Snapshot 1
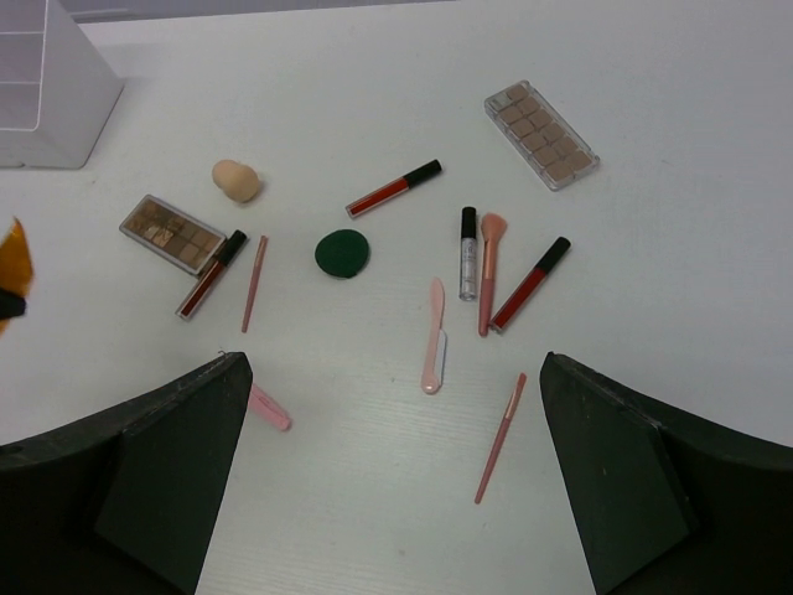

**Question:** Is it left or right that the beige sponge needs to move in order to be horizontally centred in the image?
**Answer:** right

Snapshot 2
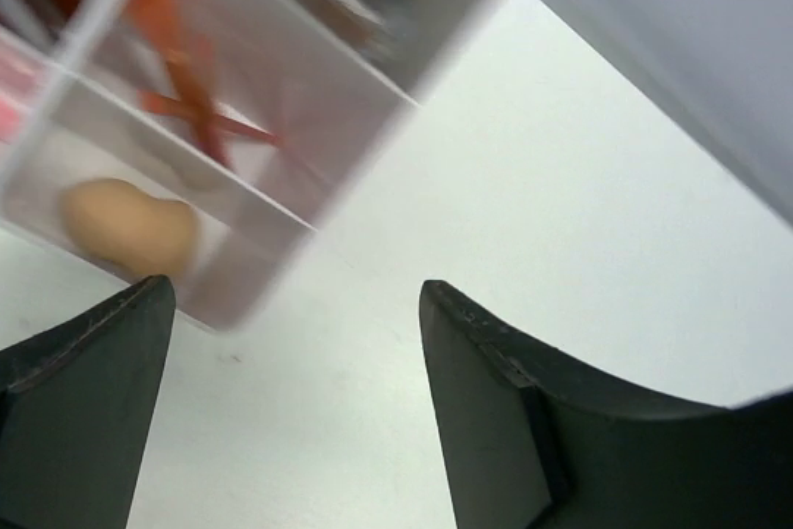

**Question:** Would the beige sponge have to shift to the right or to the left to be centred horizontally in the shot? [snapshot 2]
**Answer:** right

